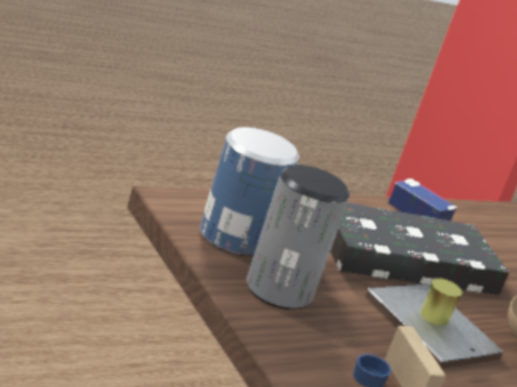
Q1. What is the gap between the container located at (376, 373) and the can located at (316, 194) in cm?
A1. About 8.8 cm

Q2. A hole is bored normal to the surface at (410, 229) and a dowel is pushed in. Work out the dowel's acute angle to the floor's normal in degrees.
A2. About 0°

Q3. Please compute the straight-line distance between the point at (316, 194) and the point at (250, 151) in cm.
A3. About 10.4 cm

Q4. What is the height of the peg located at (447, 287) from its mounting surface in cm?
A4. About 3.5 cm

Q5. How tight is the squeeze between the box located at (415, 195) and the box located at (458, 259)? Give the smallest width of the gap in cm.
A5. About 2.4 cm

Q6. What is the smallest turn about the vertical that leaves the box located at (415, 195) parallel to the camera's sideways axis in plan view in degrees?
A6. About 45°

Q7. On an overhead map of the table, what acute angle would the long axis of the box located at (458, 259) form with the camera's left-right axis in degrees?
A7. About 11°

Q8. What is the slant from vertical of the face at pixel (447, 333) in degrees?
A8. About 89°

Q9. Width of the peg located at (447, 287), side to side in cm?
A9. About 3.1 cm

